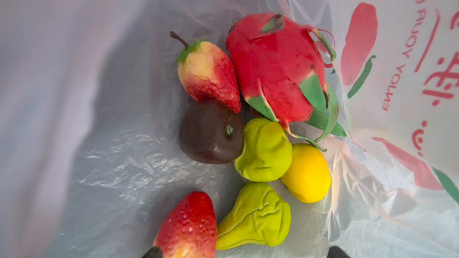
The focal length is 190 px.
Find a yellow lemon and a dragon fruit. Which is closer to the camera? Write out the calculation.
Yellow lemon: at (307, 178), depth ≈ 23.6 cm
Dragon fruit: at (273, 48), depth ≈ 17.3 cm
Compare the depths: 17.3 < 23.6
Closer to the camera: dragon fruit
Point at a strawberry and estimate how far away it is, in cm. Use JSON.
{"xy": [185, 240], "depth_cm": 15.4}
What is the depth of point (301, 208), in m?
0.260
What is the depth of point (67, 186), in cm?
14.8
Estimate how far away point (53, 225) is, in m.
0.144
